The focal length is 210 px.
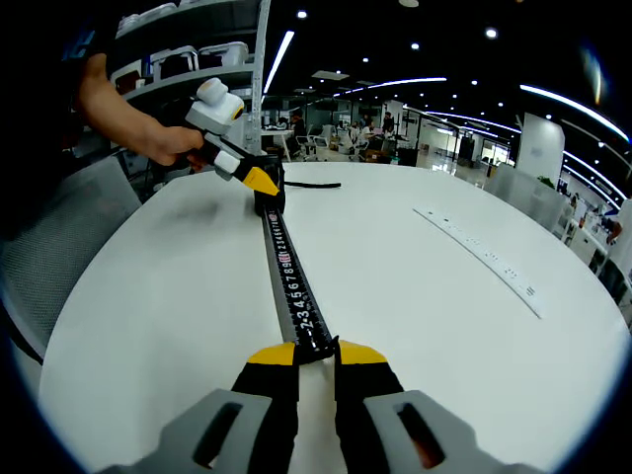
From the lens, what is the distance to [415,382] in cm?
11.0

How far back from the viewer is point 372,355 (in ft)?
0.286

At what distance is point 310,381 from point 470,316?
15.9 cm

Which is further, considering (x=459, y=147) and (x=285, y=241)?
(x=459, y=147)

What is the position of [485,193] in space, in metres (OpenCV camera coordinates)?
(0.666, -0.208, 0.631)

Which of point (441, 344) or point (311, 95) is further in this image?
point (311, 95)

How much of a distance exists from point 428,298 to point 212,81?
1.227ft

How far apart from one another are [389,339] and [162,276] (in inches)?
9.18

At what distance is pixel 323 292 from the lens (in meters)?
0.183

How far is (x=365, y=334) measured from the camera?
14.7 centimetres

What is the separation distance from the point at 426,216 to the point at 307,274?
0.860 ft

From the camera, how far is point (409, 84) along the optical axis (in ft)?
13.428

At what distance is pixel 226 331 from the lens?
14.0 centimetres

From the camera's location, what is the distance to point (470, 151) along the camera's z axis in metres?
4.491

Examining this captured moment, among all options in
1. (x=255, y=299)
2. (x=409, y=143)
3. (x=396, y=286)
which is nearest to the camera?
(x=255, y=299)

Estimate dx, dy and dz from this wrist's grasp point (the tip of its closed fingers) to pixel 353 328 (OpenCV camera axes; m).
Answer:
(0.021, 0.004, 0.027)

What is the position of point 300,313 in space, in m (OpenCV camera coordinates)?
(-0.013, 0.047, 0.138)

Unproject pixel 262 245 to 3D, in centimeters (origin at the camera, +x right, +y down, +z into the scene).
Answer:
(-6.9, 0.1, 24.1)

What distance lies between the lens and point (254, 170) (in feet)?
0.848

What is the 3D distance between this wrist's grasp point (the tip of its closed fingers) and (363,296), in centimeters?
6.7

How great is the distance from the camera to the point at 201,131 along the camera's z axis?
22.4cm

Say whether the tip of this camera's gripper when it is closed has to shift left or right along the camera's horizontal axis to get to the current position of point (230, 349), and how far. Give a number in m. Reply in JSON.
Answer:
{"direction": "left", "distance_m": 0.069}

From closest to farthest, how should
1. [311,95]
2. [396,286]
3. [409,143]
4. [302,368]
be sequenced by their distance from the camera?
1. [302,368]
2. [396,286]
3. [409,143]
4. [311,95]

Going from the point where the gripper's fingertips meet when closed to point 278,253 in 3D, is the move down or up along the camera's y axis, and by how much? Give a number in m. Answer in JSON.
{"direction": "up", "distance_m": 0.053}

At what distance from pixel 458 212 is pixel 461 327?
33.1 centimetres

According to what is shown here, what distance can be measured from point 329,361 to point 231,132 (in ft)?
4.475
